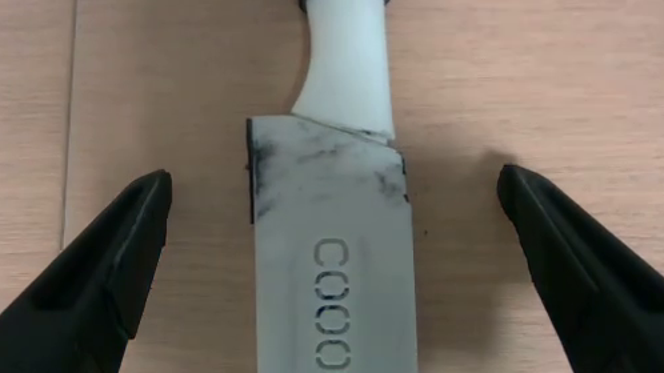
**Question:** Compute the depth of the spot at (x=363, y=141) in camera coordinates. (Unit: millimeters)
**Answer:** 122 millimeters, roughly.

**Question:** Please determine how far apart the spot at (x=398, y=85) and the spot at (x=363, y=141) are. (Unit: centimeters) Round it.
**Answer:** Estimated: 3 centimeters.

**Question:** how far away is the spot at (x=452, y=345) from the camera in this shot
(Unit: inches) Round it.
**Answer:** 5 inches or so.

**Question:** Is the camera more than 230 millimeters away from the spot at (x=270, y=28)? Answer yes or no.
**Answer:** No.

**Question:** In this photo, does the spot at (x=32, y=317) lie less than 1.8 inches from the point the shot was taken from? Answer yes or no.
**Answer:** No.

